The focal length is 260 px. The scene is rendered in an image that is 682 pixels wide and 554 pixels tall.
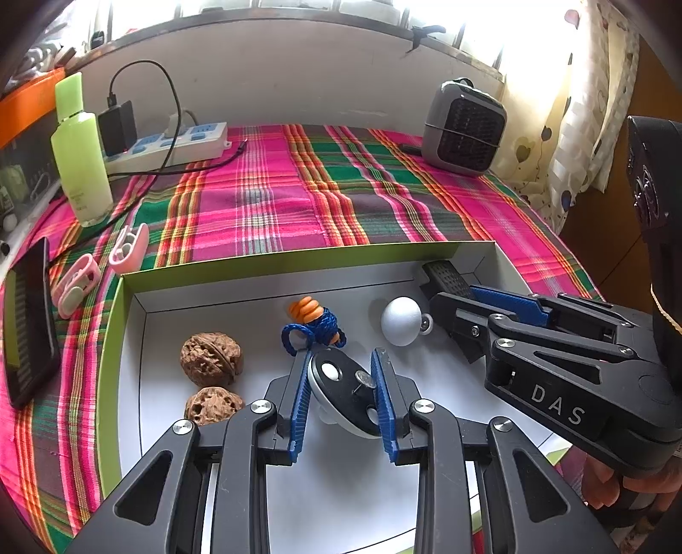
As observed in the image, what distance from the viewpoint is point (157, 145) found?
0.226 meters

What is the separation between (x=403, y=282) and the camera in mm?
171

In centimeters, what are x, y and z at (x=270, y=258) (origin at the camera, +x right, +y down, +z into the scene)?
(-3.5, -1.6, 12.6)

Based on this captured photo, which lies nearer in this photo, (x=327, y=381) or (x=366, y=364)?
(x=327, y=381)

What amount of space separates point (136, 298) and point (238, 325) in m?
0.064

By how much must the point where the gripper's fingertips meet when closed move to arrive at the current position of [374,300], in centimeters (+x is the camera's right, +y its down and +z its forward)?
(2.1, -2.8, 2.9)

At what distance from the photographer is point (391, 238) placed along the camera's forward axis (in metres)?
0.204

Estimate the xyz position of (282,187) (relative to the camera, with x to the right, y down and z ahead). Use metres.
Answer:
(-0.054, -0.095, 0.228)

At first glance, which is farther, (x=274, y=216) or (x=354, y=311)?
(x=274, y=216)

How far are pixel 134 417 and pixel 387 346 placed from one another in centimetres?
14.2

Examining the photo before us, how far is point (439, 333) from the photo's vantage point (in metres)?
0.153

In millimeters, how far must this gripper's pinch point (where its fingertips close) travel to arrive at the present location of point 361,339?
18

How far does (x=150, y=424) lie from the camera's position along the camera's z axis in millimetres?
91

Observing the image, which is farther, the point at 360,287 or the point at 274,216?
the point at 274,216

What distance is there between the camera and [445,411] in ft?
0.238

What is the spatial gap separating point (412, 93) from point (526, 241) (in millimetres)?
391

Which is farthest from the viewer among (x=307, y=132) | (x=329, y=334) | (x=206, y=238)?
(x=307, y=132)

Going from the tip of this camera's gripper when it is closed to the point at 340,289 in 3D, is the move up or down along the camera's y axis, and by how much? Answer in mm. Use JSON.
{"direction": "up", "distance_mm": 35}

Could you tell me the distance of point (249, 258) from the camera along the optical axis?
12.2 cm

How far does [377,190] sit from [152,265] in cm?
21.3

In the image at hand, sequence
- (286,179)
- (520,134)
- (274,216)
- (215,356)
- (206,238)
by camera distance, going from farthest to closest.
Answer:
1. (520,134)
2. (286,179)
3. (274,216)
4. (206,238)
5. (215,356)

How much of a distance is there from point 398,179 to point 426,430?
0.272 meters

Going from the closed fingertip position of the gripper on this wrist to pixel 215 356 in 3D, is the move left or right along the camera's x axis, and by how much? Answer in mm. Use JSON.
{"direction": "left", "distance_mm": 53}

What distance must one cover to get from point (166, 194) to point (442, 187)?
12.12 inches

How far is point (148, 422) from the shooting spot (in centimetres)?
9.1

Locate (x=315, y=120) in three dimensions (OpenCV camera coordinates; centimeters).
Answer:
(-4.8, -32.3, 42.5)

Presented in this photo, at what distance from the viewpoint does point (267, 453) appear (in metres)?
0.062
